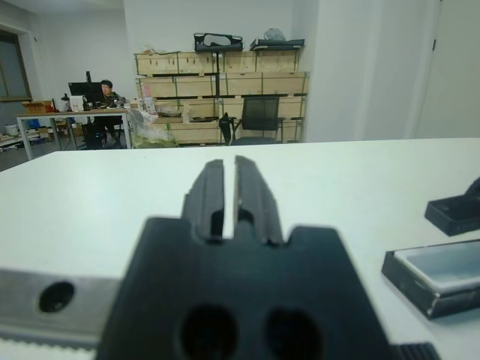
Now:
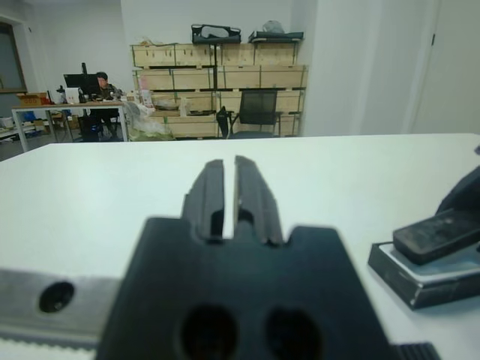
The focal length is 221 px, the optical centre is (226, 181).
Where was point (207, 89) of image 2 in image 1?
[209, 96]
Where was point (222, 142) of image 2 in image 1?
[224, 148]
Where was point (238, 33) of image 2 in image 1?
[239, 41]
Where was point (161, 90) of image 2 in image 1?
[164, 97]
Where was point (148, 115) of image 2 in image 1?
[152, 122]
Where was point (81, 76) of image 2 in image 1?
[85, 84]
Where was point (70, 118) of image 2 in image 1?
[74, 125]
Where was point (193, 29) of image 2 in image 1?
[196, 38]
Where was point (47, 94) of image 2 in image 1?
[52, 102]
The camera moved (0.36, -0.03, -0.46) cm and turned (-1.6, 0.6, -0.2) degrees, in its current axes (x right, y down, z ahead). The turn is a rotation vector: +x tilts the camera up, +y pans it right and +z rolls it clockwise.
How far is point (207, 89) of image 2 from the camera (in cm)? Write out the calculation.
Same point in image 1: (209, 96)
Lens distortion: small
Without the rotation = (209, 96) rotated by (1.6, -0.6, 0.2) degrees = (207, 89)
Shift in x = 207 - 207 = 0 px, too small to triangulate
Depth ≈ 246.6 cm
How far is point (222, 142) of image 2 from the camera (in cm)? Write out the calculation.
Same point in image 1: (224, 148)
Lens distortion: small
Without the rotation = (224, 148) rotated by (1.6, -0.6, 0.2) degrees = (222, 142)
Shift in x = 222 - 222 = 0 px, too small to triangulate
Depth ≈ 66.0 cm
